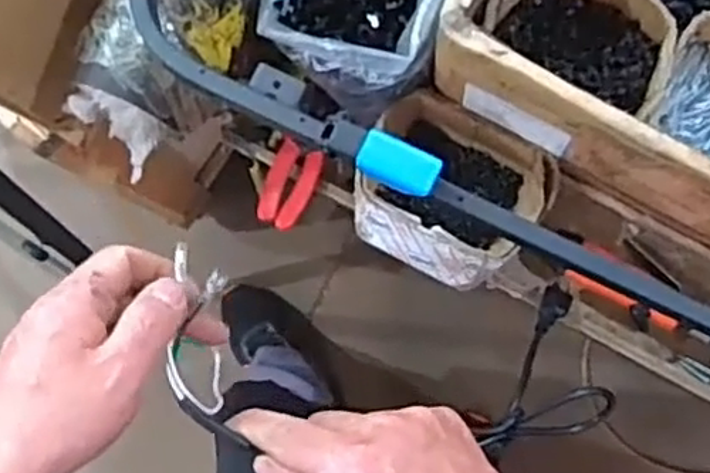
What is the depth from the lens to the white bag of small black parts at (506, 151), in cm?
82.0
